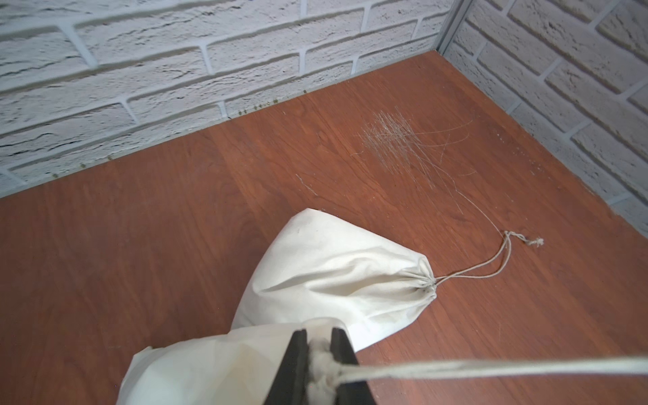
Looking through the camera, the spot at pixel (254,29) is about 374 millimetres away.
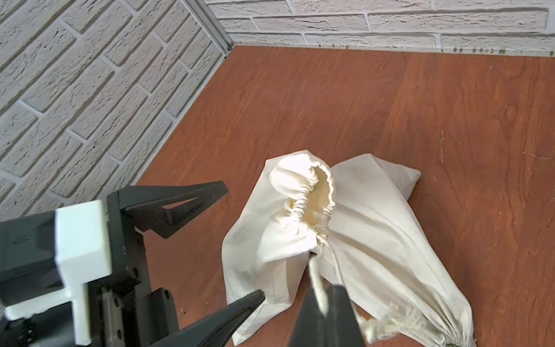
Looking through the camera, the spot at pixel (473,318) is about 344 millimetres away.
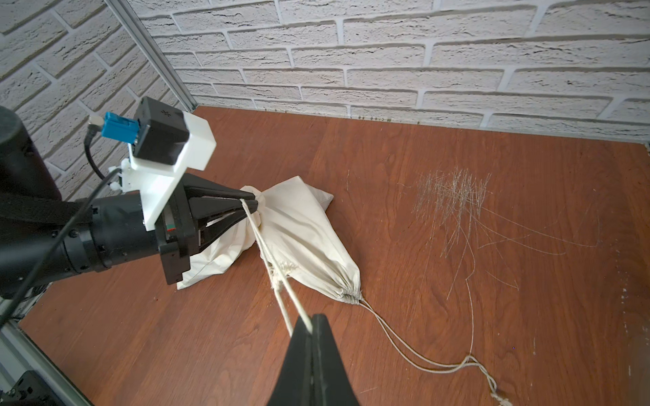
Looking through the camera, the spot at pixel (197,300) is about 444 millimetres away.
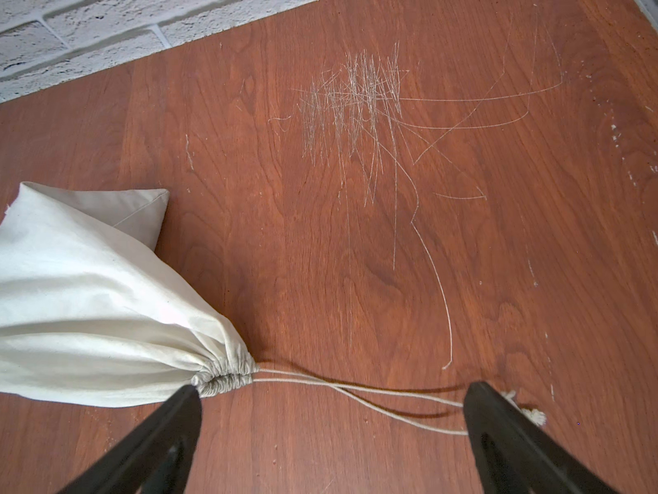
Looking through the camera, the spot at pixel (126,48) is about 428 millimetres away.
